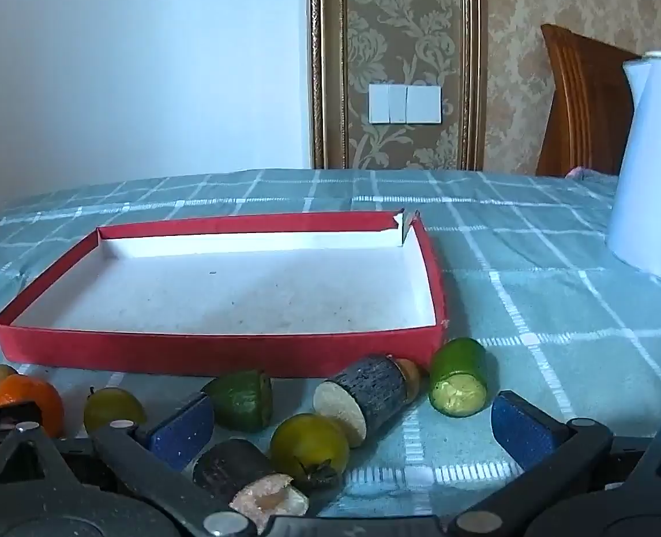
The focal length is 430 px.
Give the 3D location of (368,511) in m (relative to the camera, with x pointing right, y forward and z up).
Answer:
(0.015, 0.161, -0.102)

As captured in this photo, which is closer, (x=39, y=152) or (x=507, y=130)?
(x=39, y=152)

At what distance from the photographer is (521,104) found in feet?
3.35

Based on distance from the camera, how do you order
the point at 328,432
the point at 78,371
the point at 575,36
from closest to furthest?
1. the point at 328,432
2. the point at 78,371
3. the point at 575,36

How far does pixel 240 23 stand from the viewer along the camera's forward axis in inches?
32.98

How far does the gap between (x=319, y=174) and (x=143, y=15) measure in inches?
23.35

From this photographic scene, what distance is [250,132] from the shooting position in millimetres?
947

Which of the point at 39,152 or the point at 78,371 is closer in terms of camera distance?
the point at 78,371

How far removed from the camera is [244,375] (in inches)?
8.07

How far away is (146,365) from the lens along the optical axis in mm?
243

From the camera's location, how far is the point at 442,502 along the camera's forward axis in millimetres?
162

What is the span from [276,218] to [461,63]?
0.75 m

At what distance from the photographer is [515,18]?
91.9 centimetres

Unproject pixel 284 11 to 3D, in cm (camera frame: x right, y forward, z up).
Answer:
(-11.1, 84.5, 57.8)

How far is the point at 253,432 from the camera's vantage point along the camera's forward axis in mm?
204

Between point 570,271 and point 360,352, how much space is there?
24.0 cm

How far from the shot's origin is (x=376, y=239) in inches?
15.58

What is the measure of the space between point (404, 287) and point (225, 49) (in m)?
0.79

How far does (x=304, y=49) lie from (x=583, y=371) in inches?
33.08

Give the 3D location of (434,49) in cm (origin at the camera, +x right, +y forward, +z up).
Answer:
(22.8, 87.0, 50.1)

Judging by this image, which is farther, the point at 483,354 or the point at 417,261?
the point at 417,261

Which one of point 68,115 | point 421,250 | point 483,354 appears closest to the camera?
point 483,354

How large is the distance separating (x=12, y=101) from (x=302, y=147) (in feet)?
2.44
